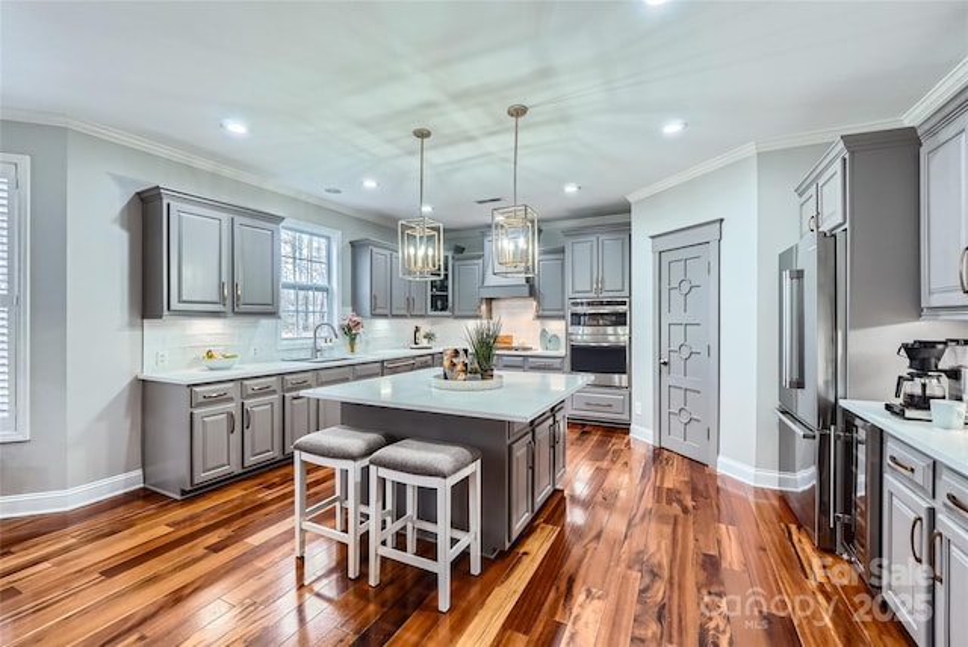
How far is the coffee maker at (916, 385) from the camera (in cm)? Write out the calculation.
Opposite edges: (917, 340), (918, 420)
Real span ≈ 36.7 cm
Span in the image = √((918 − 917)² + (420 − 340)²) = 80 px
Focal length ≈ 440 px
Distance = focal length × real span ÷ span in the image = 440 × 36.7 ÷ 80 = 201.9 cm
